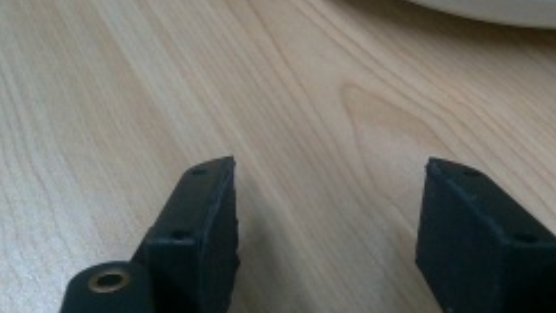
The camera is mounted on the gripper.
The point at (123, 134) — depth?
129mm
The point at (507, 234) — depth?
68mm
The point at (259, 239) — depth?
112mm
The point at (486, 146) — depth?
125mm
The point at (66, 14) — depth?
154mm
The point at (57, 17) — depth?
153mm
